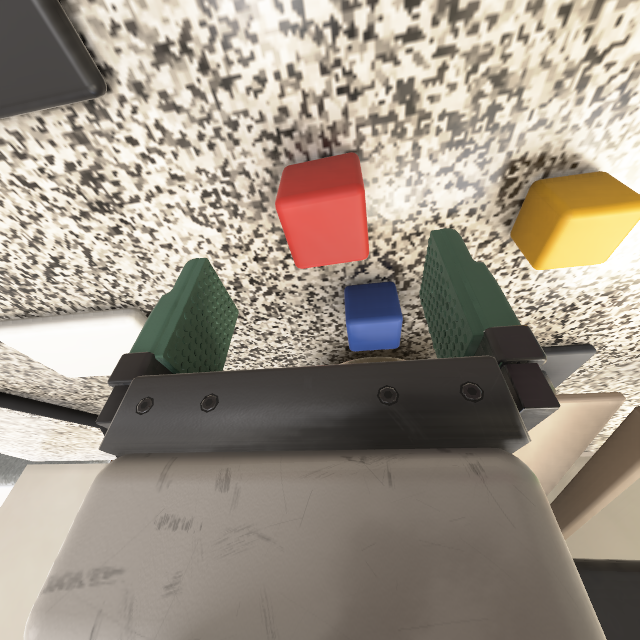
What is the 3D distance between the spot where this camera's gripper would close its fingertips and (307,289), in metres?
0.137

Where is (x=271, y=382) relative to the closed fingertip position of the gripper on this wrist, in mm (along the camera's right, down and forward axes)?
(-12, 36, -61)

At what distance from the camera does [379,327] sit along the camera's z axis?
0.233 m

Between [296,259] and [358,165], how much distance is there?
0.065 metres

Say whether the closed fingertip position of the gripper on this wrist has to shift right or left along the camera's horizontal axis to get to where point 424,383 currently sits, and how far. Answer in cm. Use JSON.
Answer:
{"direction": "right", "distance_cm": 2.4}

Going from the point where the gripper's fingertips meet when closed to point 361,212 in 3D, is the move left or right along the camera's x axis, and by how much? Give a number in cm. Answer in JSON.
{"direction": "right", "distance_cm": 2.3}

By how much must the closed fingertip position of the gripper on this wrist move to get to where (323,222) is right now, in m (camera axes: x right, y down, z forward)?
(0.002, -0.035, 0.025)

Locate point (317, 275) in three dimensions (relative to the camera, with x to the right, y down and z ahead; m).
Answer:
(-0.002, -0.041, 0.252)

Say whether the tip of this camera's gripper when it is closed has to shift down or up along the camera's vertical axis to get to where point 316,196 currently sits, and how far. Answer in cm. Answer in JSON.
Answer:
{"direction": "up", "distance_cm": 4.5}

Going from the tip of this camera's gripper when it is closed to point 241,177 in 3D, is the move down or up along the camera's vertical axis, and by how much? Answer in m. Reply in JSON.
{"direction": "up", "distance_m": 0.076}

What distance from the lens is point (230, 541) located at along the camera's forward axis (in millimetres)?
49

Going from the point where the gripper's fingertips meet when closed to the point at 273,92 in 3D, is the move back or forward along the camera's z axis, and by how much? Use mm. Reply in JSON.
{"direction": "forward", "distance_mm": 20}

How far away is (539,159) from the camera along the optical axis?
17.3cm

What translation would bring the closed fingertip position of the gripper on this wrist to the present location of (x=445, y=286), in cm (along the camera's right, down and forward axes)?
(4.3, 0.9, -3.6)

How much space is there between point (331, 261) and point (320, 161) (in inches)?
2.40

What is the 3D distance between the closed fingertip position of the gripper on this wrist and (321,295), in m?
0.143

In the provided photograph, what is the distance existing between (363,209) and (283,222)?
0.149 ft

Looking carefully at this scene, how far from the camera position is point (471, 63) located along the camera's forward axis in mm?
139

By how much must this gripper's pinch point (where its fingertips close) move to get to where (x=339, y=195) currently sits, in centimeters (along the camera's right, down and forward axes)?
(1.0, -4.5, 1.4)

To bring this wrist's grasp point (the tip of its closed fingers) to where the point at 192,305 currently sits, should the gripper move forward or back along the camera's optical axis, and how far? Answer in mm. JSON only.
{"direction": "back", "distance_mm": 22}
